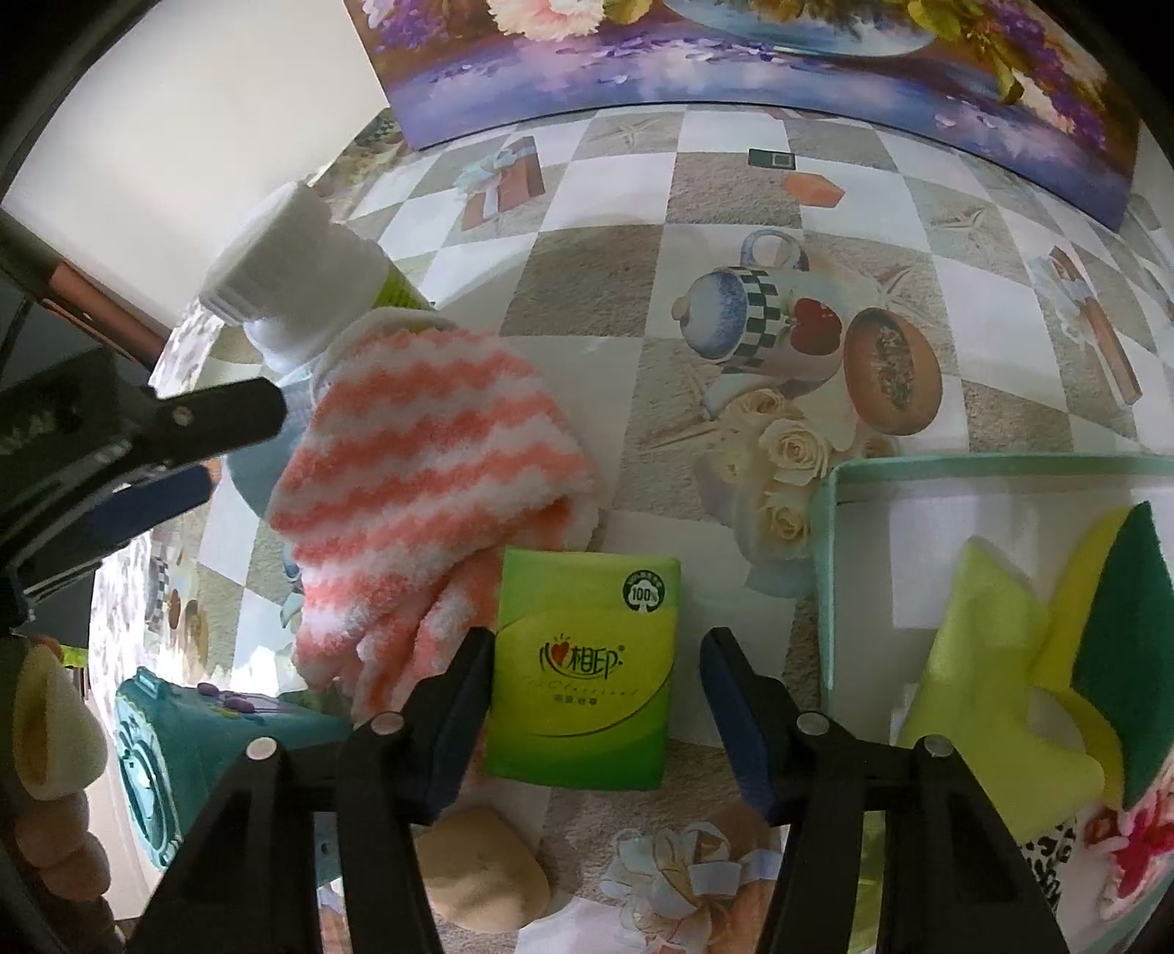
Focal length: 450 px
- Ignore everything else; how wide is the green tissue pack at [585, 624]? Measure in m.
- 0.043 m
